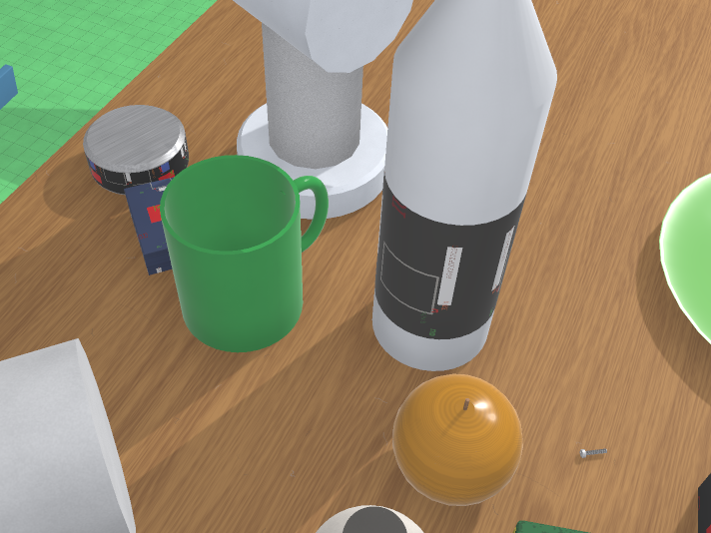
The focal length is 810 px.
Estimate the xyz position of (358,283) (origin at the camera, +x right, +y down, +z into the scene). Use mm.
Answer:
(3, 14, 635)

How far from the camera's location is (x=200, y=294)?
0.55m

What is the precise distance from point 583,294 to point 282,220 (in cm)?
24.3

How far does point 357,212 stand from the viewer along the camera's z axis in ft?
2.25

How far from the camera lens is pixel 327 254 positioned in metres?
0.65

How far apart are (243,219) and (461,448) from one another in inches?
9.74

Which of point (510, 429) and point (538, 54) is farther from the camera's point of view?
point (510, 429)

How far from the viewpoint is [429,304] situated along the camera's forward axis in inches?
20.75

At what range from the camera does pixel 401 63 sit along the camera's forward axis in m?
0.42

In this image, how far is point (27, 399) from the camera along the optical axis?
0.24 meters

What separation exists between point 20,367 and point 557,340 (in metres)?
0.44

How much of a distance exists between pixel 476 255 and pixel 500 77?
0.408ft

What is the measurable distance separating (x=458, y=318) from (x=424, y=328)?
25 millimetres

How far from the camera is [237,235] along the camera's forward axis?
24.57 inches

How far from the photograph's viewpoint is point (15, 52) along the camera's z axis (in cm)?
233.1

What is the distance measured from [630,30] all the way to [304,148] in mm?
432

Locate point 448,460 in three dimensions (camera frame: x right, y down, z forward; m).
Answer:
(0.054, 0.113, 0.471)

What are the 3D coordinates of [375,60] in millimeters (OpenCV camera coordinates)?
(21, -209, 822)

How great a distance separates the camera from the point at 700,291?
625 mm
